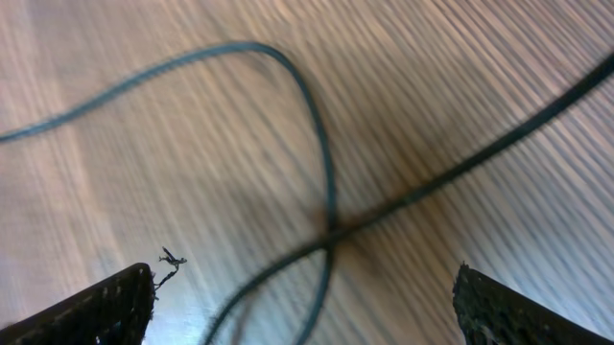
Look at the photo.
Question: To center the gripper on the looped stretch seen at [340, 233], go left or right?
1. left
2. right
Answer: 2.

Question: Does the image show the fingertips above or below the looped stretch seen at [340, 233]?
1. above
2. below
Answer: 2.

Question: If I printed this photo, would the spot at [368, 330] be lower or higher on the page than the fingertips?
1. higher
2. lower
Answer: 2.

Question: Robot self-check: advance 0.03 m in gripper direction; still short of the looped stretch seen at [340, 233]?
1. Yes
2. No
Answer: 1.

